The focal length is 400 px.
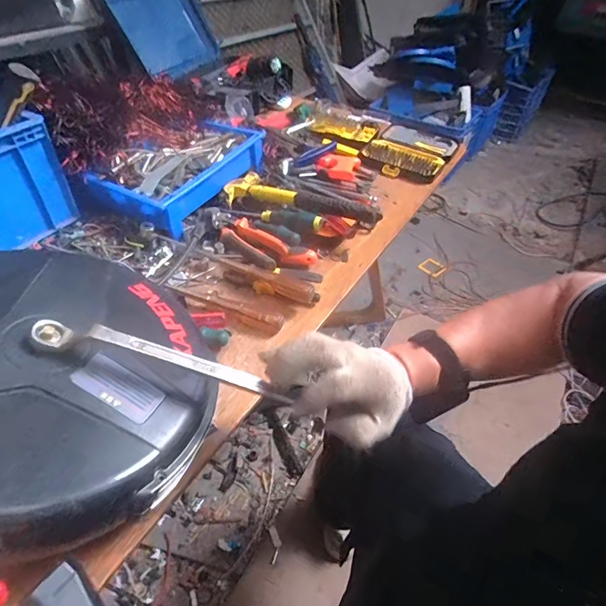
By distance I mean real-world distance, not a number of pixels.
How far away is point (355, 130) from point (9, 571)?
3.465ft

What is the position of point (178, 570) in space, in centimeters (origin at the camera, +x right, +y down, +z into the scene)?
(-30.8, 66.0, 98.2)

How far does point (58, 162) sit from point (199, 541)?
3.031ft

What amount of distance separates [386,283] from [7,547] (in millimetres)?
1628

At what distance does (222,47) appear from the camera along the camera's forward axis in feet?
7.17

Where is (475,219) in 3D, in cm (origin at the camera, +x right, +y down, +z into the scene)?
(109.8, -52.9, 253.0)

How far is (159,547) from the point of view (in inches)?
39.71

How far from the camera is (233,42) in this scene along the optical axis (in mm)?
2211

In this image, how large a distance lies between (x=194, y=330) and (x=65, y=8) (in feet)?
3.48

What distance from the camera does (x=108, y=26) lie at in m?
1.12

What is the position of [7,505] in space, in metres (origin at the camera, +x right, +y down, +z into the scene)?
(-0.207, 0.142, 0.280)

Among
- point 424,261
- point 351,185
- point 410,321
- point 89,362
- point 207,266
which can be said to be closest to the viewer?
point 89,362

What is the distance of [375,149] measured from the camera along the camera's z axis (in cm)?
97.8

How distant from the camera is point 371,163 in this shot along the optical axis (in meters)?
0.95

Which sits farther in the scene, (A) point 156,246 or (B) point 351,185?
(B) point 351,185

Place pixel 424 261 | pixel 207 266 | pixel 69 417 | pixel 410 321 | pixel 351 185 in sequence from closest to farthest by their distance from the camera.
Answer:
1. pixel 69 417
2. pixel 207 266
3. pixel 351 185
4. pixel 410 321
5. pixel 424 261

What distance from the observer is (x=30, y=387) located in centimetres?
32.9

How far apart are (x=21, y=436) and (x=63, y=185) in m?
0.50

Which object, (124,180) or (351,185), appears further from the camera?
(351,185)

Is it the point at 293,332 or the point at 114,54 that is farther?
the point at 114,54

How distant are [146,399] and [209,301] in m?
0.23

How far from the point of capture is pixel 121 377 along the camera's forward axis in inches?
14.62

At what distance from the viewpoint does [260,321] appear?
571 mm
